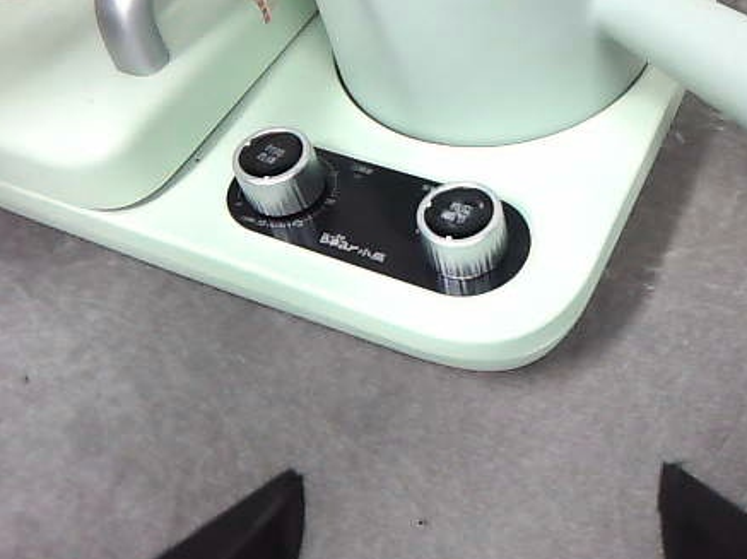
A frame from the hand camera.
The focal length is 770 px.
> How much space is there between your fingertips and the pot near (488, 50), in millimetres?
It measures 211 millimetres.
